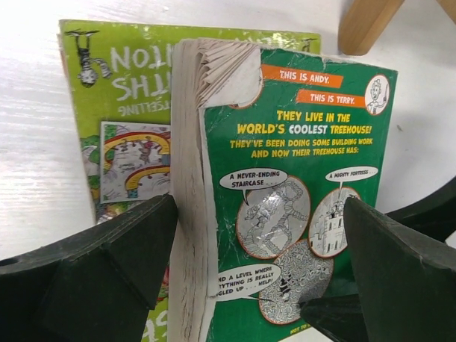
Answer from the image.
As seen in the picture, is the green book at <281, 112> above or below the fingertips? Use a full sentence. The green book at <281, 112> appears above the fingertips in the picture.
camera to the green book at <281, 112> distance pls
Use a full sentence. Along the camera's viewing axis, the green book at <281, 112> is 14.6 centimeters out.
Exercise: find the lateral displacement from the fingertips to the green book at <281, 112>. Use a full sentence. Centering the tool tip on the green book at <281, 112> calls for a sideways translation of 1.0 centimeters right.
